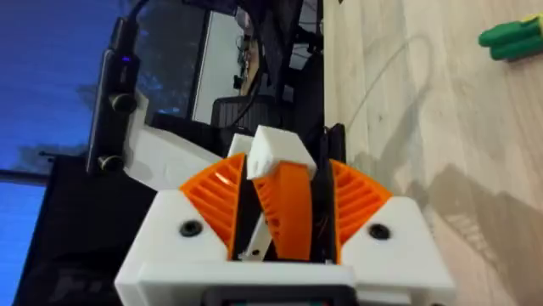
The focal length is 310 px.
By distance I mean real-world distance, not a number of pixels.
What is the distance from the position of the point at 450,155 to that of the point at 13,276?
2.175 m

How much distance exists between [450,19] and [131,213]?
166.7cm

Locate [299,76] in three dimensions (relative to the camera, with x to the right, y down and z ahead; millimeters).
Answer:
(161, -493, 2104)

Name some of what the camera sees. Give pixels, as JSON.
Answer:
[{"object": "white holder", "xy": [276, 153]}]

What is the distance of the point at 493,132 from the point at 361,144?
192mm

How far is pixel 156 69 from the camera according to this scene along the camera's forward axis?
2.661m

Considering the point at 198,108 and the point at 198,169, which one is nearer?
the point at 198,169

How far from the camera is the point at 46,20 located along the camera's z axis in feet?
7.025

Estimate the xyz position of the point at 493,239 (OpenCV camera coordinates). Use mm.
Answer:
(161, 67, 229)

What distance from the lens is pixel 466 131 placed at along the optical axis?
267 mm

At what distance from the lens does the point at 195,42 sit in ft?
9.430

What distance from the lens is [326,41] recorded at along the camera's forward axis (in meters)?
0.620

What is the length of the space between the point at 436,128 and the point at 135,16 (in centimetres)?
29.0

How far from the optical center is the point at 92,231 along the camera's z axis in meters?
1.524

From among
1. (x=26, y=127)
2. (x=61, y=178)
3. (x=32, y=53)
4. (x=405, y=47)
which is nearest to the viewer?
(x=405, y=47)

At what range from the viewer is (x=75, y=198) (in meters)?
1.574

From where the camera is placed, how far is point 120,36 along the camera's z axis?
25.5 cm

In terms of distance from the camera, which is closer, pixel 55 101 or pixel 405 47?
pixel 405 47
